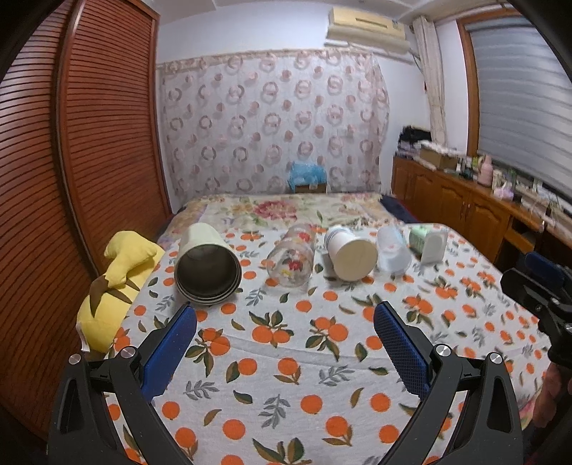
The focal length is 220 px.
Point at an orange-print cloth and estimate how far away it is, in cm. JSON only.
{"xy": [285, 375], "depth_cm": 19.5}
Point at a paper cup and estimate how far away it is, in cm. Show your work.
Position in the image: (352, 254)
Endpoints: (336, 274), (357, 237)
Size in the image = sqrt((357 - 336)**2 + (274 - 237)**2) = 43 px
Physical size ~ 6.2 cm
Distance = focal length * physical size / size in the image = 220 * 6.2 / 43 = 31.7 cm
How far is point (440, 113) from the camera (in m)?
1.481
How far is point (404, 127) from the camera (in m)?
1.899
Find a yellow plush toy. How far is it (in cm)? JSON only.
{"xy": [136, 255], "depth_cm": 49.0}
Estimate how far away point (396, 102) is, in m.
1.776
